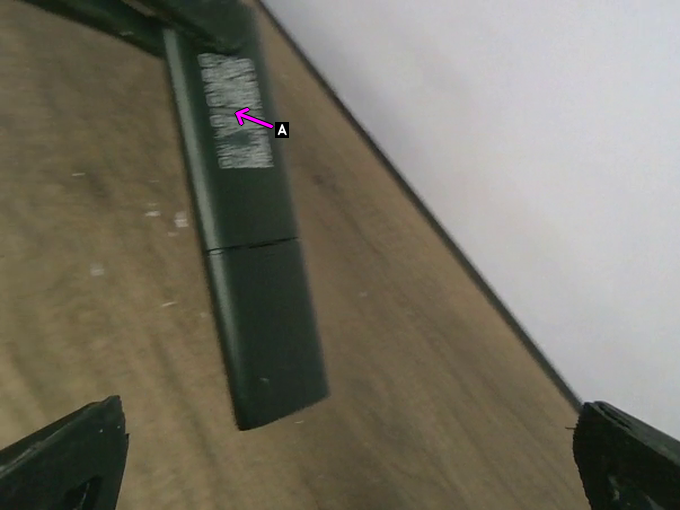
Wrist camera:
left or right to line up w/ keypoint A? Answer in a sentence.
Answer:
The side of the gripper that keypoint A is on is the left.
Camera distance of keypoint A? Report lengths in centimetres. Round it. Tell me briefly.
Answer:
Keypoint A lies at roughly 16 centimetres from the camera.
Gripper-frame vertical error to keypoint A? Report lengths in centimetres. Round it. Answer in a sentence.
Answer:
In the eye-in-hand camera, the up/down gap between the gripper's aim and keypoint A is 6 centimetres up.
